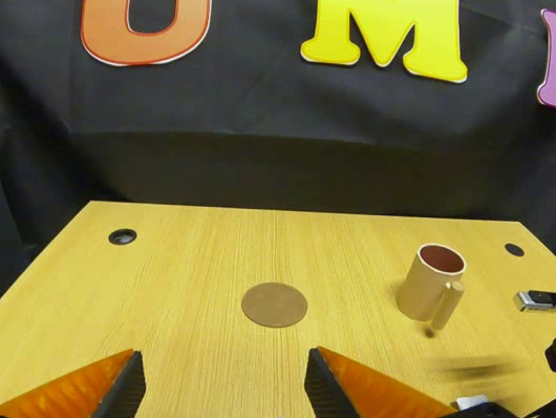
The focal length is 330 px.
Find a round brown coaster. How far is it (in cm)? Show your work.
Pixel: (274, 305)
Edge pixels: (242, 297), (305, 312)
Span in pixels = √((305 - 242)² + (312 - 297)²) = 65 px
Physical span ≈ 8.1 cm
Depth = focal length × physical span / span in pixels = 330 × 8.1 / 65 = 41.1 cm
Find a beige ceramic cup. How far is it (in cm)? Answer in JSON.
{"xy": [432, 280], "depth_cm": 32.7}
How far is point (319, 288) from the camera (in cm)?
42.2
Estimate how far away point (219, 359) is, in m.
0.315
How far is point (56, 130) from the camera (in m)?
0.584
